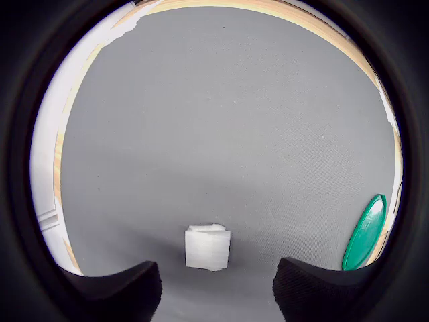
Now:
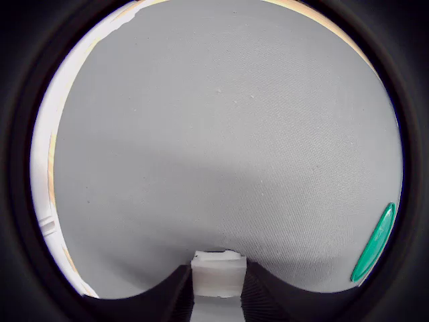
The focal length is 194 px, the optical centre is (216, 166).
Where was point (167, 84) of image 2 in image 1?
[170, 93]
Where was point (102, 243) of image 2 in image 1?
[108, 226]
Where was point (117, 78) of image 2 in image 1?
[127, 85]
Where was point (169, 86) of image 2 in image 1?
[171, 94]
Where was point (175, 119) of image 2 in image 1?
[176, 120]
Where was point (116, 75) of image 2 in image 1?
[125, 82]
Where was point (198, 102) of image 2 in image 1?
[193, 108]
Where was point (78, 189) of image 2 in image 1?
[88, 179]
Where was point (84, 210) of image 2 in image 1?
[93, 198]
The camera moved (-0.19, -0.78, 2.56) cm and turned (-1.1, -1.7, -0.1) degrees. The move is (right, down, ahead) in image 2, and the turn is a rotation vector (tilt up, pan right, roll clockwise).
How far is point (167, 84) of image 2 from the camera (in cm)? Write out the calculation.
In image 1: (170, 93)
Lens distortion: too large to triangulate
Depth ≈ 8.0 cm
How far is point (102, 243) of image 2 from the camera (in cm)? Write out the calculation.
In image 1: (108, 226)
Lens distortion: too large to triangulate
Depth ≈ 9.0 cm
